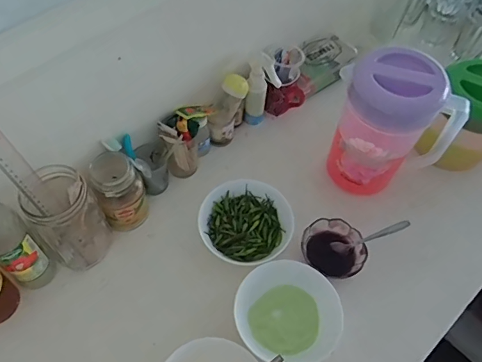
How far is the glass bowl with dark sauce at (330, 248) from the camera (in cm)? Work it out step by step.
Edge pixels: (301, 248), (367, 249)
Real size ≈ 10.3 cm
Size in the image = √((367 − 301)² + (249 − 248)²) = 66 px
Focal length ≈ 420 px
Depth = focal length × real size / size in the image = 420 × 10.3 / 66 = 65.5 cm
